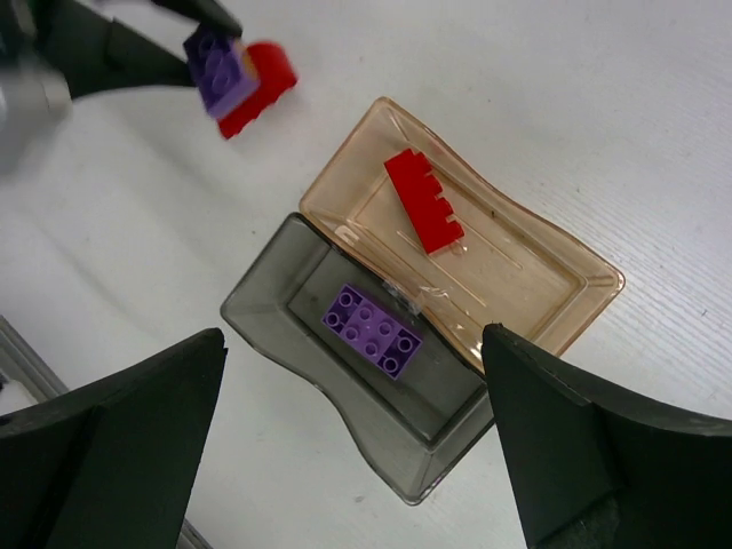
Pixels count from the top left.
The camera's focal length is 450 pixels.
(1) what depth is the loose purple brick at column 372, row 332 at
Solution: 11.4 in
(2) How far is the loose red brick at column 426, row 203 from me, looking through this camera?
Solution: 10.6 in
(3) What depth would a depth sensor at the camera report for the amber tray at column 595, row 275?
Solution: 9.5 in
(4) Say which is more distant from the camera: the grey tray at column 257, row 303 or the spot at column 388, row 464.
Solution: The grey tray at column 257, row 303
